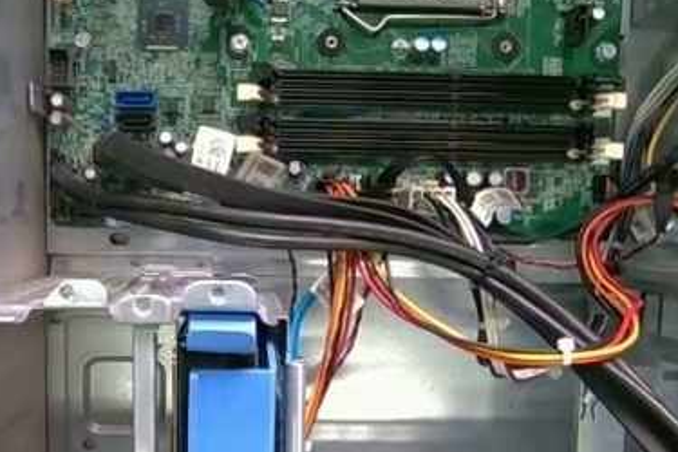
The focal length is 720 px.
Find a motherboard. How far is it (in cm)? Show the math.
Location: (284, 15)
Edges: (48, 26), (619, 40)
Apparent size = √((619 - 48)² + (40 - 26)²) = 571 px
Real size ≈ 24.5 cm
Distance = focal length × real size / apparent size = 720 × 24.5 / 571 = 30.9 cm
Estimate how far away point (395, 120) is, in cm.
30.2
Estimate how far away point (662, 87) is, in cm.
30.2
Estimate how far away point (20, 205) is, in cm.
27.9
